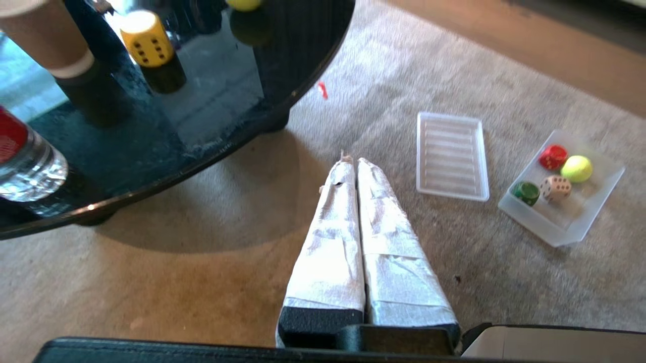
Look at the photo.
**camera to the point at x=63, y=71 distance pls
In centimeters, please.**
Close to 42.6 centimeters.

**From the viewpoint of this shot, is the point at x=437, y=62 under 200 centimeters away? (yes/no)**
Yes.

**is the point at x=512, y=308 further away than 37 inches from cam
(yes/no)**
No.

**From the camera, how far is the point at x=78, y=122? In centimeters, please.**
39.3 centimeters from the camera.

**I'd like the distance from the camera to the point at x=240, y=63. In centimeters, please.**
Maybe 44.6 centimeters.

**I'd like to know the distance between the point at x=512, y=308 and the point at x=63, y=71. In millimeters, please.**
Roughly 920 millimeters.

